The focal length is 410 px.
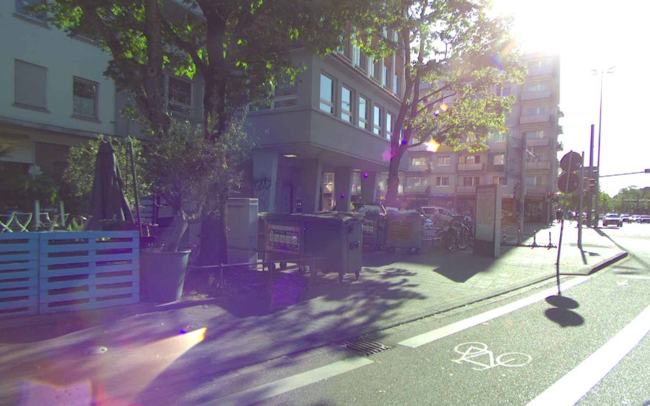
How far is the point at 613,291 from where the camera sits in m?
8.29

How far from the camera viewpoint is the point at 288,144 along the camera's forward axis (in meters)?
18.3

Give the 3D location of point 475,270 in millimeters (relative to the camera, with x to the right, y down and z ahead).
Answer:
(3743, 1617, 10216)

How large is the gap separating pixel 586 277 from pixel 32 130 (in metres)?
17.5

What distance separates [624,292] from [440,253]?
5488 mm

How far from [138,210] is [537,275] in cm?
895

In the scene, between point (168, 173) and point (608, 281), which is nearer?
point (168, 173)

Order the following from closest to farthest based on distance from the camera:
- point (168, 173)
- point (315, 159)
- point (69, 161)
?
point (168, 173) < point (69, 161) < point (315, 159)

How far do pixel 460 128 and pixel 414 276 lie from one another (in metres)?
10.2

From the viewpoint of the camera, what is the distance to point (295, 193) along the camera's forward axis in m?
28.4

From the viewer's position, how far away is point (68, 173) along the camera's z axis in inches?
301

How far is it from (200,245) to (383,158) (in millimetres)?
18523

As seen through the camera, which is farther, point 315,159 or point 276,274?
point 315,159

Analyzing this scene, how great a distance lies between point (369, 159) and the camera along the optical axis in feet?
76.7

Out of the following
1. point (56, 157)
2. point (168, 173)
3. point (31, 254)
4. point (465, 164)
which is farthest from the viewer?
point (465, 164)

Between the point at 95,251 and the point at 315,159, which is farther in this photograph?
the point at 315,159

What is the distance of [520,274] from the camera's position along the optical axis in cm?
986

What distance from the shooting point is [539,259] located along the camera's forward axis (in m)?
12.2

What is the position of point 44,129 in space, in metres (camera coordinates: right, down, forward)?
(-9.67, -2.43, 13.84)

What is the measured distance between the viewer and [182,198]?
6089 millimetres

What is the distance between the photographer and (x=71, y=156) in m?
7.80

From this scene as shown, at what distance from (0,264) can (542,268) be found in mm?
11488

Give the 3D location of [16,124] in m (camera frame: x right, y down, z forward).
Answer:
(-9.98, -2.44, 12.98)
